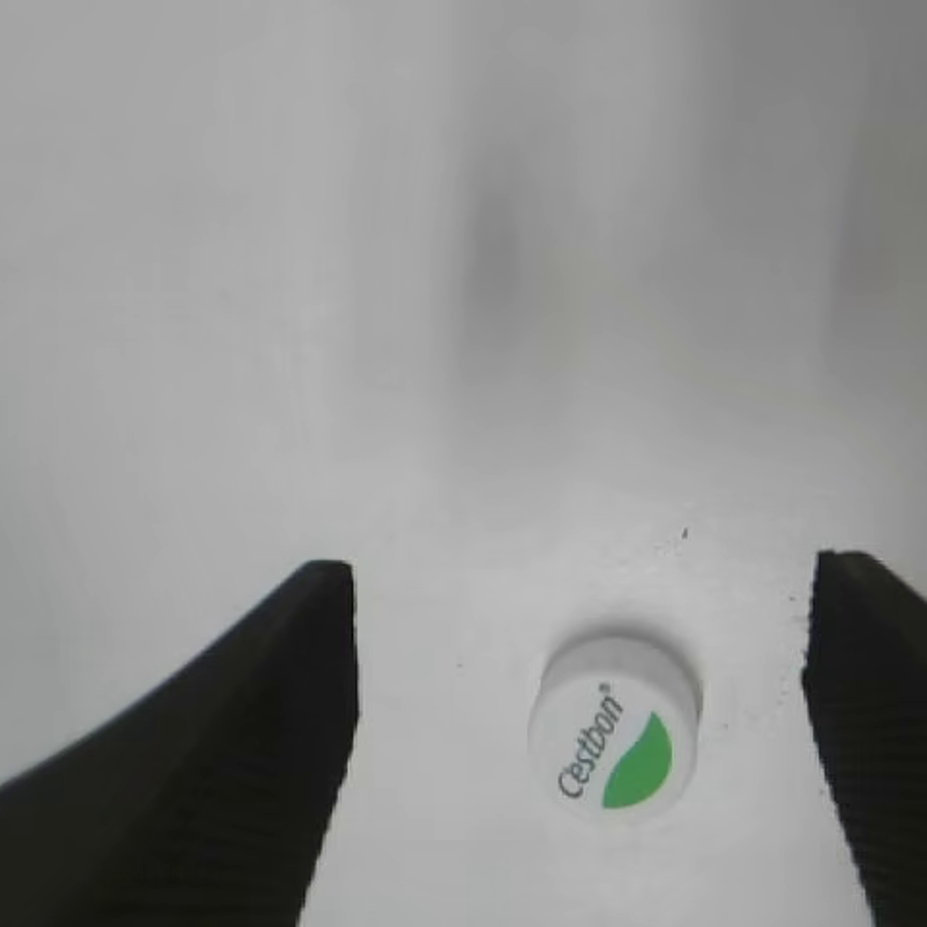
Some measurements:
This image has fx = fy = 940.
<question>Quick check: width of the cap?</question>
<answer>about 3.1 cm</answer>
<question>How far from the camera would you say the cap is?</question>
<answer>about 17.6 cm</answer>
